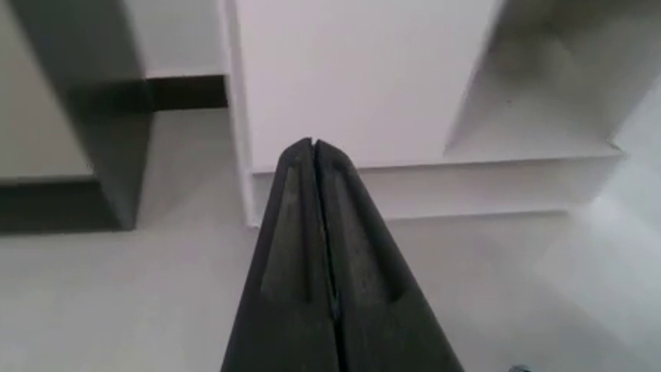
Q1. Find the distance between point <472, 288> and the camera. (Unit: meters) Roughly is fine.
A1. 0.50 m

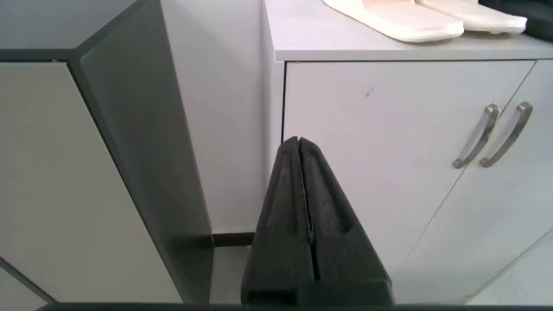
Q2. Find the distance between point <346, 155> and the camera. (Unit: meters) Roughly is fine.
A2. 0.31 m

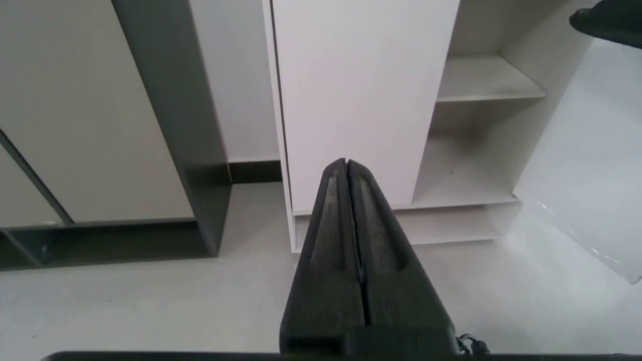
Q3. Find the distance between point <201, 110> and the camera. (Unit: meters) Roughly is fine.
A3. 0.51 m

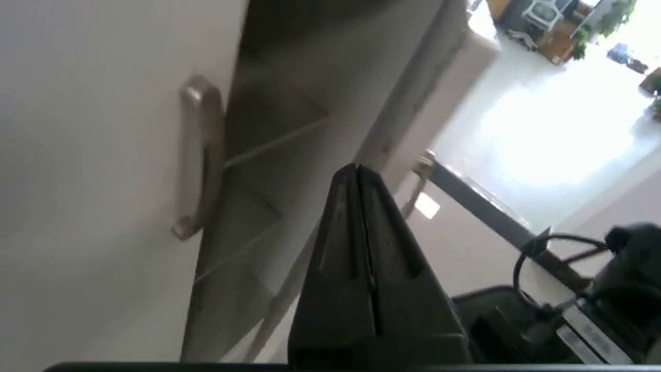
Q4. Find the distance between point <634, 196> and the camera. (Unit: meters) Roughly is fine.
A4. 1.06 m

